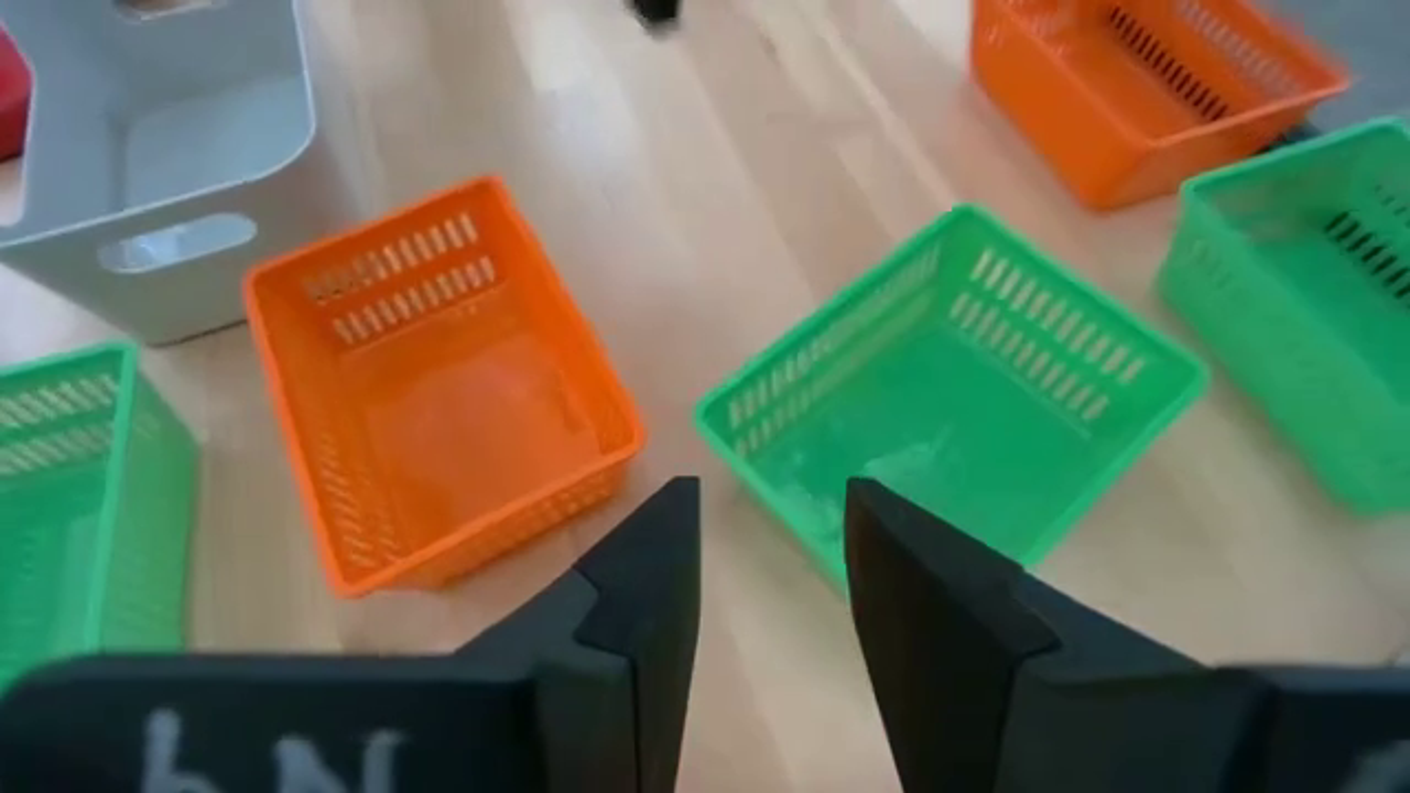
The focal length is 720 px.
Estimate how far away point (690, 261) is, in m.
0.36
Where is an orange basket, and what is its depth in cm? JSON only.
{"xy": [457, 415], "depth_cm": 31.2}
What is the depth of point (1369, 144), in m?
0.32
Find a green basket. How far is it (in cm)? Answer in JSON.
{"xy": [972, 384], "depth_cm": 31.4}
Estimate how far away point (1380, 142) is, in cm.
31.2
